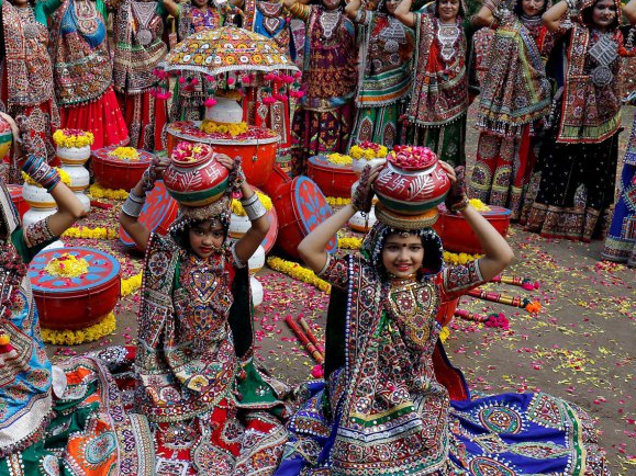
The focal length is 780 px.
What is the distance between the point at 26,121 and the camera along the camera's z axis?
8.76 meters

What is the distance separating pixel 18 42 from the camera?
27.9 ft

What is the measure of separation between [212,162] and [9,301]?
4.18ft

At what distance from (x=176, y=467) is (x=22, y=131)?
1.97 metres

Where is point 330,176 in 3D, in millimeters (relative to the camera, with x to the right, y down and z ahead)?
(116, -638, 8142)

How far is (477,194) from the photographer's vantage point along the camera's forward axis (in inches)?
355

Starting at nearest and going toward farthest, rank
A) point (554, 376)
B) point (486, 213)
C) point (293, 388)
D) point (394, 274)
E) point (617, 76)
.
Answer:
point (394, 274), point (293, 388), point (554, 376), point (486, 213), point (617, 76)

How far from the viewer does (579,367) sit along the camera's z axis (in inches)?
231

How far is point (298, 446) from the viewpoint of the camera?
13.9 ft

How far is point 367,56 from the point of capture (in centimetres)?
921

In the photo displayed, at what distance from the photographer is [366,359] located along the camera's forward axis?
406cm

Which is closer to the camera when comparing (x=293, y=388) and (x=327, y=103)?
(x=293, y=388)

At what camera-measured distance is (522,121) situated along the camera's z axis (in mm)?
8599

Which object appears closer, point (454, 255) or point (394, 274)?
point (394, 274)

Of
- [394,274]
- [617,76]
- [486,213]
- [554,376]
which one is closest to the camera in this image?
[394,274]

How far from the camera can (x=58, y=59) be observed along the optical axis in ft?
29.8

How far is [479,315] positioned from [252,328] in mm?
2420

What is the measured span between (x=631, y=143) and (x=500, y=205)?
1.60 metres

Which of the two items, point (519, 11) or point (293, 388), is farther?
point (519, 11)

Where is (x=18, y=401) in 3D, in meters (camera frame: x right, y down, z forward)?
(-1.55, 0.85, 3.92)

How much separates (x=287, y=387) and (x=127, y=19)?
626 cm

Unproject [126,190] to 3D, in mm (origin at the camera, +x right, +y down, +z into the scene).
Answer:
(-2122, -532, 8539)

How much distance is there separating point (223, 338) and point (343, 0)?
19.9 ft
